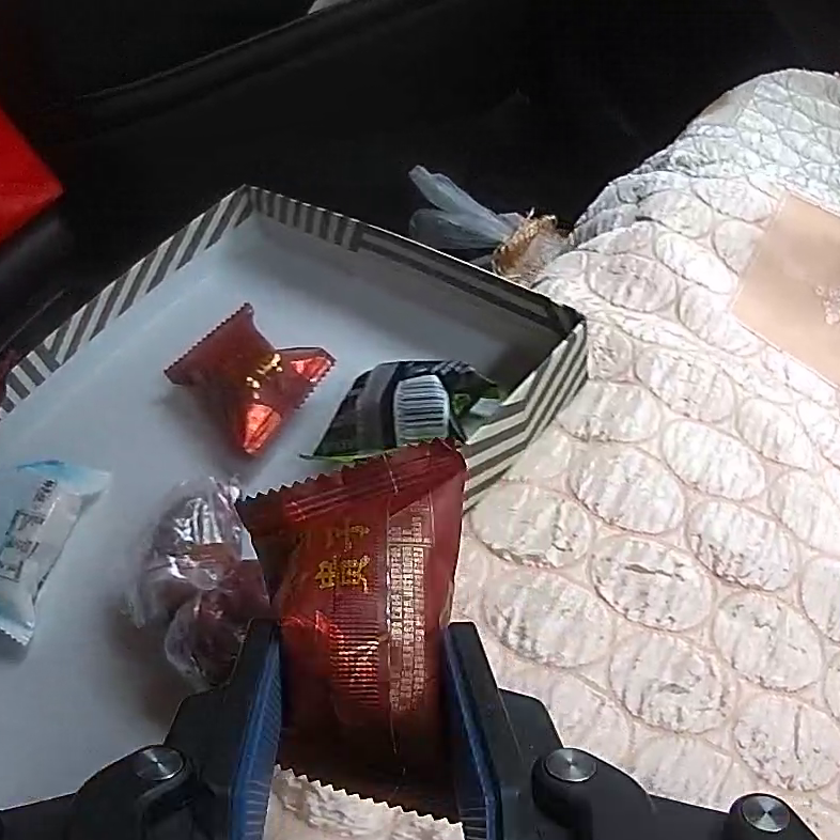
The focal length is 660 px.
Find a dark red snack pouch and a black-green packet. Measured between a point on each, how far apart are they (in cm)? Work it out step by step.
Dark red snack pouch: at (250, 383), depth ≈ 26.6 cm
Black-green packet: at (399, 402), depth ≈ 22.8 cm
Gap across the image ≈ 6.0 cm
Depth gap = 26.6 − 22.8 = 3.8 cm
Total distance = √(gap across the image² + depth gap²) = √(6.0² + 3.8²) = 7.1 cm
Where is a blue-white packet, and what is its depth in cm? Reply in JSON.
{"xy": [31, 503], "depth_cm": 26.4}
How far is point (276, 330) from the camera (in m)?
0.315
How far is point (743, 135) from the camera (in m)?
0.330
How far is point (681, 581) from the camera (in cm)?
19.9
